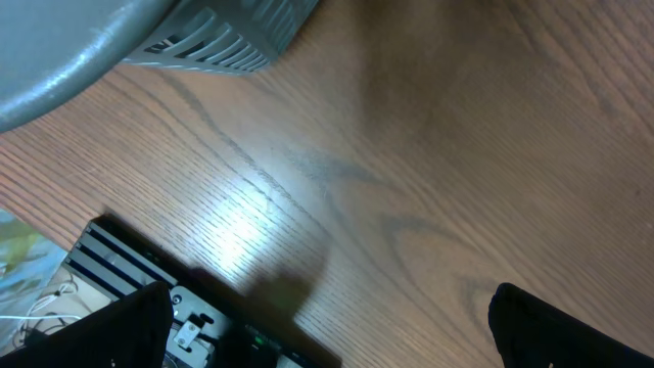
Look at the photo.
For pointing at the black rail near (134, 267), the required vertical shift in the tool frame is down.
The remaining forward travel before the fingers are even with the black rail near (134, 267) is 19cm.
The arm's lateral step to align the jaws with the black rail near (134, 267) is 20cm left.
